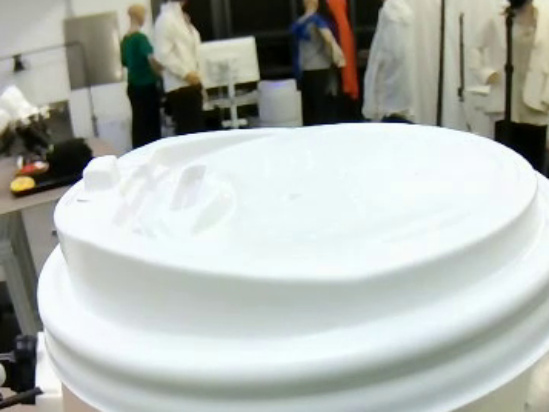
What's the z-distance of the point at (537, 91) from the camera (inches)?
Somewhere near 112.6 inches.

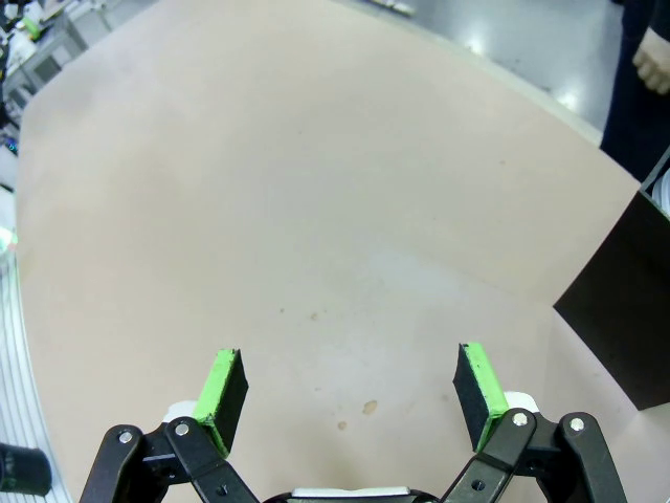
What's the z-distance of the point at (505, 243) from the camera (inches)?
Somewhere near 11.0 inches.

